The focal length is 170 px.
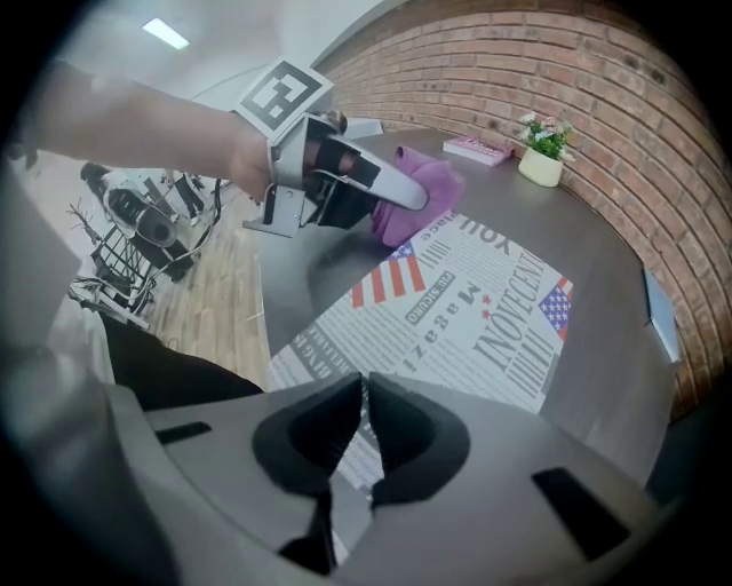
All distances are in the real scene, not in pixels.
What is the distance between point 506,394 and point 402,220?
0.173 meters

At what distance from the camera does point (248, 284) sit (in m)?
1.261

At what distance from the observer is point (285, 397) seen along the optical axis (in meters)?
0.069

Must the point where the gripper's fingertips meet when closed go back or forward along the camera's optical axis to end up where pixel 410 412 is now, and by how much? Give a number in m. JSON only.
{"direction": "back", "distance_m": 0.042}

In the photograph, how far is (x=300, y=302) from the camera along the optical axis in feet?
0.616

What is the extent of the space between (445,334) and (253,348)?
120.8cm

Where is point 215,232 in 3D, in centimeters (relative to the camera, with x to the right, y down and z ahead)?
(-203.1, -77.5, 187.1)

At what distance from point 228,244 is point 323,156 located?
86.00 inches

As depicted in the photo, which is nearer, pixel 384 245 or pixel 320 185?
pixel 320 185

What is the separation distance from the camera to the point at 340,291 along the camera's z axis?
0.189 metres

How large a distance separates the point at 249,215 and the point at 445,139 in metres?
2.295

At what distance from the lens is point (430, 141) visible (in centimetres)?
48.2

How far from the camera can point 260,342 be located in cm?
98.6

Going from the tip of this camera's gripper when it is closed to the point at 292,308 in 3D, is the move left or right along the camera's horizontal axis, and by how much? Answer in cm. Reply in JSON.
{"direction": "left", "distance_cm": 7.4}

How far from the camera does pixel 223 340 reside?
1035 millimetres

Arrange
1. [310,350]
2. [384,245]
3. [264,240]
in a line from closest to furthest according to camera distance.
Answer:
[310,350] → [384,245] → [264,240]

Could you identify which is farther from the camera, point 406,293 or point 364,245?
point 364,245

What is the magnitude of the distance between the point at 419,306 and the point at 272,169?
15.8cm

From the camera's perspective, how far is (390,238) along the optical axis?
179 mm

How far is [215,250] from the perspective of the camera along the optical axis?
164.2cm

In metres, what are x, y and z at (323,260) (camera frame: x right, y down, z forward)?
(-0.053, -0.038, 0.218)

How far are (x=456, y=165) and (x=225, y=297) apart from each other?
170.5 centimetres

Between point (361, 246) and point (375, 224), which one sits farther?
point (361, 246)

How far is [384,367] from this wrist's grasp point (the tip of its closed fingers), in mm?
21

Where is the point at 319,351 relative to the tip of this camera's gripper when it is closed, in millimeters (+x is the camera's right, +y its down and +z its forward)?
(-26, -7, 14)

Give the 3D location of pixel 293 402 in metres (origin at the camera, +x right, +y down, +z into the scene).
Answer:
(-0.031, 0.050, 0.066)

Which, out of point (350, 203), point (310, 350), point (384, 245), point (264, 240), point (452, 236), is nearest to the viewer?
point (310, 350)
